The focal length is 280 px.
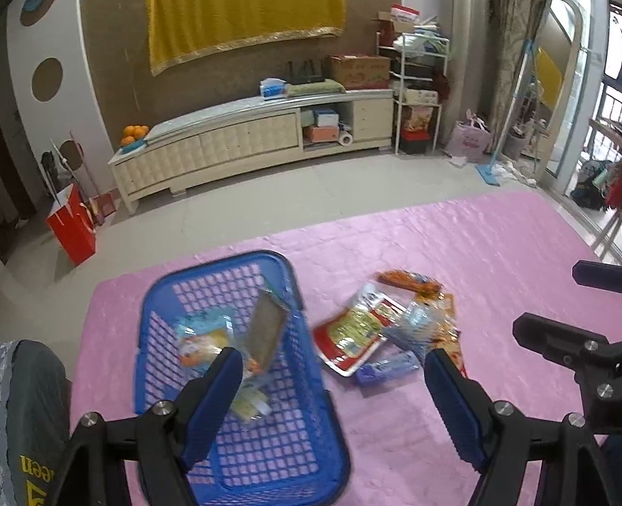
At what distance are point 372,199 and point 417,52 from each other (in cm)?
96.0

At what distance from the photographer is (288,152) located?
1553mm

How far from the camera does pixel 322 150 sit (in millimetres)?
1596

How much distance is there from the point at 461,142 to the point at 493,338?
163.3 cm

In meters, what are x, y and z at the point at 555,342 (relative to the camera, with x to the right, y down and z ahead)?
(0.105, 0.037, 0.082)

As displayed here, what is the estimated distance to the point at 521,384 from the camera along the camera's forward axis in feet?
0.896

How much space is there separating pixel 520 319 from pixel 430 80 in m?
1.774

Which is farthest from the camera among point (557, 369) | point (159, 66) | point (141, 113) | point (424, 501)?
point (141, 113)

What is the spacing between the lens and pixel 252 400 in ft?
0.964

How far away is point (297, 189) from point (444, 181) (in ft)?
2.727

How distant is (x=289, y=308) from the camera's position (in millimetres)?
287

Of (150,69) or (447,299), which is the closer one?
(447,299)

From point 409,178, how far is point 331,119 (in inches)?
22.21

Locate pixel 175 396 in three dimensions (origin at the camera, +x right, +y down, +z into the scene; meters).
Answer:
(-0.156, 0.155, 0.258)

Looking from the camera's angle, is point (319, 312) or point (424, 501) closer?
point (424, 501)

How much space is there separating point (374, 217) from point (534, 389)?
42.3 cm

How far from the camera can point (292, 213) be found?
1.302 metres

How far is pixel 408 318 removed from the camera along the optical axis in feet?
1.123

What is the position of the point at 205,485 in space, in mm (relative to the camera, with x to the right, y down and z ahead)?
(-121, 243, 207)

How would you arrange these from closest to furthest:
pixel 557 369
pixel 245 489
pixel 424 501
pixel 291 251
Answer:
1. pixel 424 501
2. pixel 245 489
3. pixel 557 369
4. pixel 291 251

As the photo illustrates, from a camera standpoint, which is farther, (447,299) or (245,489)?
(447,299)

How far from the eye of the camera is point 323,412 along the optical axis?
0.612 feet

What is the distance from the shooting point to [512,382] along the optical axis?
0.279 meters
